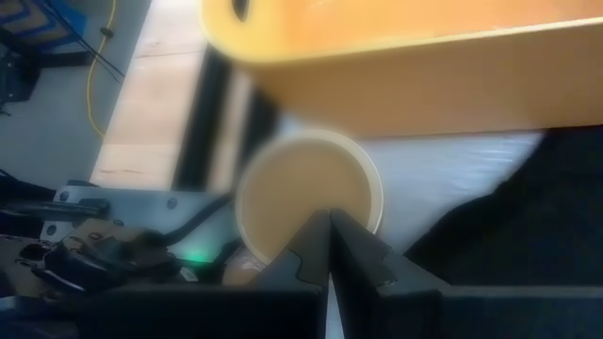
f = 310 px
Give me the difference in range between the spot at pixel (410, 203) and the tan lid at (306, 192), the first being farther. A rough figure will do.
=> 9 centimetres
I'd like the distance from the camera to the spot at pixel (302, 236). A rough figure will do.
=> 8 centimetres
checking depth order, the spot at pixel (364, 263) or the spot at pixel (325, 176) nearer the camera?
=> the spot at pixel (364, 263)
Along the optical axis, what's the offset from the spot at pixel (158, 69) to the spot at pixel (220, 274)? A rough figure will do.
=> -12 centimetres
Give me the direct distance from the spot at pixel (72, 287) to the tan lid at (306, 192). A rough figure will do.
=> 9 centimetres
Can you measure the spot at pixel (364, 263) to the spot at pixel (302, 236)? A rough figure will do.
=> 2 centimetres
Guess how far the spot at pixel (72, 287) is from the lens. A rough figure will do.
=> 10 centimetres
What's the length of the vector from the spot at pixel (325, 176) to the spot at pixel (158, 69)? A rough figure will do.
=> 28 centimetres
